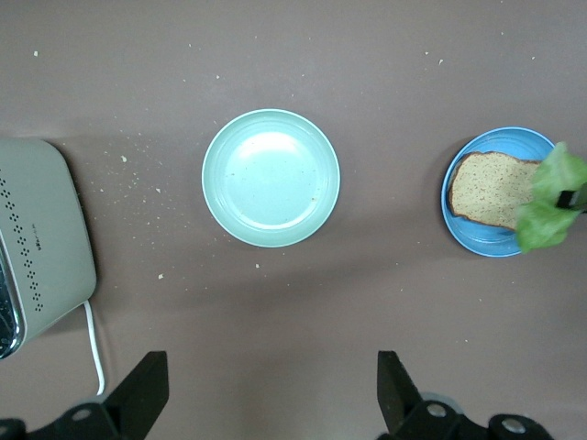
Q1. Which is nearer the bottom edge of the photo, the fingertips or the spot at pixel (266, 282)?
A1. The fingertips

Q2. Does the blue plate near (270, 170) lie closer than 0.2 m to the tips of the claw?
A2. Nope

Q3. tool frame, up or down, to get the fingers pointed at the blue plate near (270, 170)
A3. Up

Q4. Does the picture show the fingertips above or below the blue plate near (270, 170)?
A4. Below

